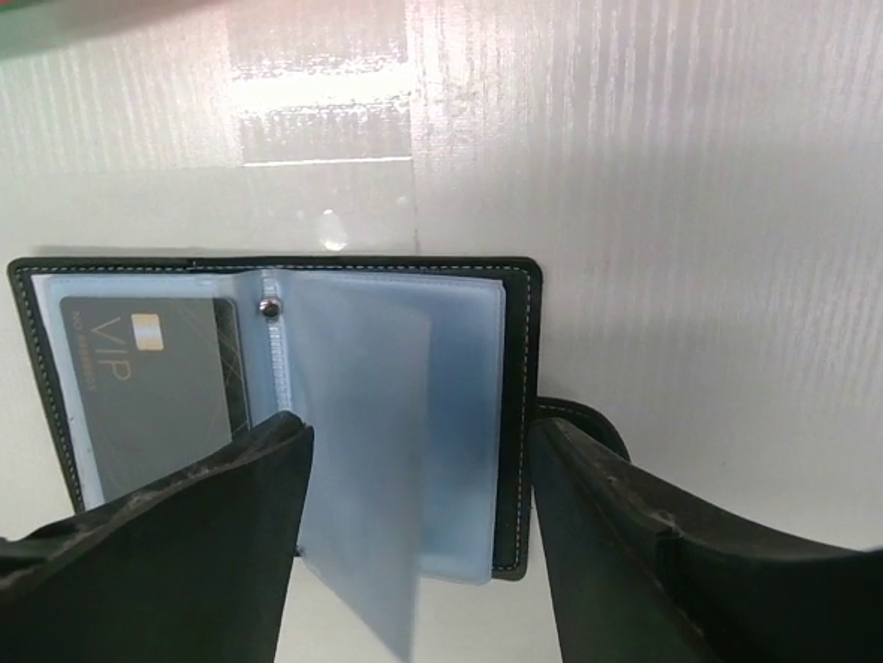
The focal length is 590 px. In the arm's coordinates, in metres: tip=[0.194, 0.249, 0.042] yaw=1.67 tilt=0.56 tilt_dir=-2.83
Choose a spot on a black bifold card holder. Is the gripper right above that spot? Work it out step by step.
Black bifold card holder: at (404, 358)
Where the gripper would land: (430, 396)
Gap right in the image ≈ -0.007 m
Gap up in the image ≈ 0.011 m
Image right, in the arm's axes = (cos(yaw), sin(yaw)) = (cos(1.67), sin(1.67)) = (-0.099, 0.995)
Image up, in the arm's axes = (-sin(yaw), cos(yaw)) = (-0.995, -0.099)
Move = gap right × image right + gap up × image up = -0.007 × (-0.099, 0.995) + 0.011 × (-0.995, -0.099) = (-0.010, -0.008) m
Target = tip + move = (0.194, 0.249) + (-0.010, -0.008) = (0.184, 0.241) m
Length of the move = √((-0.010)² + (-0.008)²) = 0.013 m
Lined up (within 0.02 m)? 0.013 < 0.02, so yes
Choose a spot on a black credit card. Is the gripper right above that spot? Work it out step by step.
Black credit card: at (157, 362)
Where the gripper would land: (430, 396)
Gap right in the image ≈ -0.082 m
Gap up in the image ≈ 0.007 m
Image right, in the arm's axes = (cos(yaw), sin(yaw)) = (cos(1.67), sin(1.67)) = (-0.099, 0.995)
Image up, in the arm's axes = (-sin(yaw), cos(yaw)) = (-0.995, -0.099)
Move = gap right × image right + gap up × image up = -0.082 × (-0.099, 0.995) + 0.007 × (-0.995, -0.099) = (0.001, -0.082) m
Target = tip + move = (0.194, 0.249) + (0.001, -0.082) = (0.195, 0.167) m
Length of the move = √(0.001² + (-0.082)²) = 0.082 m
Lined up (within 0.02 m)? 0.082 ≥ 0.02, so no
